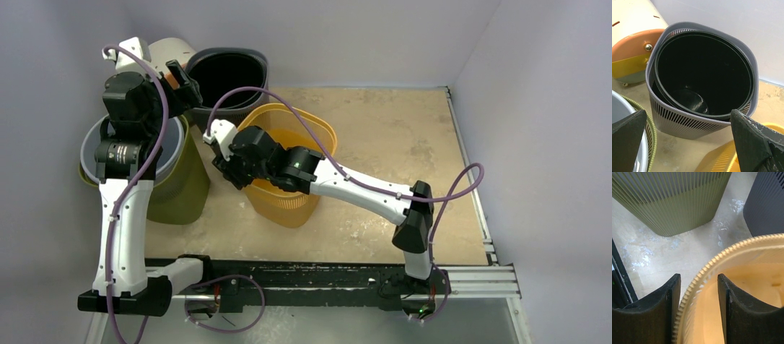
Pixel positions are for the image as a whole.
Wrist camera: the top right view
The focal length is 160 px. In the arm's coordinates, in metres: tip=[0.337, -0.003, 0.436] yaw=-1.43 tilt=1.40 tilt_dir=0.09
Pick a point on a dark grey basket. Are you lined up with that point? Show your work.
Dark grey basket: pixel (693, 125)
Going straight down, the gripper lands at: (658, 161)
Error right in the picture ~ 0.052 m
Error up in the picture ~ 0.049 m
Picture right, in the arm's axes = (cos(yaw), sin(yaw)) = (cos(-1.43), sin(-1.43)) = (0.140, -0.990)
Picture up, in the arm's axes = (-sin(yaw), cos(yaw)) = (0.990, 0.140)
Move = error right * picture right + error up * picture up = 0.052 * (0.140, -0.990) + 0.049 * (0.990, 0.140) = (0.056, -0.045) m
Goal = tip + move = (0.337, -0.003) + (0.056, -0.045) = (0.393, -0.048) m
Length of the move = sqrt(0.056**2 + (-0.045)**2) = 0.072 m
Lined up (within 0.02 m)? 0.072 >= 0.02, so no
